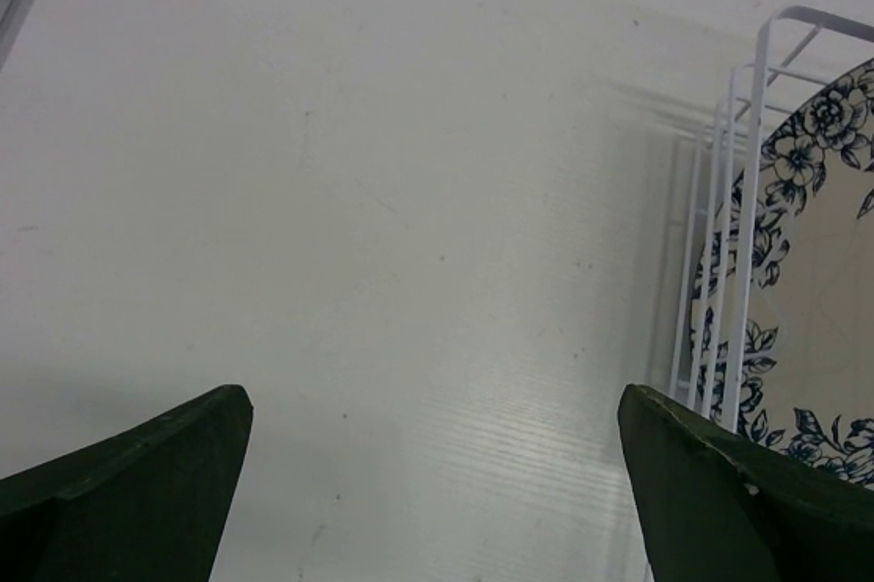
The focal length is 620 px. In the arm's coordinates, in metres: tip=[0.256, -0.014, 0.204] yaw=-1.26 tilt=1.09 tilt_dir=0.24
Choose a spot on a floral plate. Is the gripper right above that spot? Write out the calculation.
Floral plate: pixel (846, 394)
Spot straight below the gripper: (394, 433)
Error right in the picture ≈ 0.201 m
Error up in the picture ≈ 0.013 m
Picture right, in the arm's axes = (cos(yaw), sin(yaw)) = (cos(-1.26), sin(-1.26)) = (0.306, -0.952)
Picture up, in the arm's axes = (-sin(yaw), cos(yaw)) = (0.952, 0.306)
Move = error right * picture right + error up * picture up = 0.201 * (0.306, -0.952) + 0.013 * (0.952, 0.306) = (0.074, -0.187) m
Target = tip + move = (0.256, -0.014) + (0.074, -0.187) = (0.330, -0.201) m
Length of the move = sqrt(0.074^2 + (-0.187)^2) = 0.201 m
Lined up (within 0.02 m)? 0.201 >= 0.02, so no
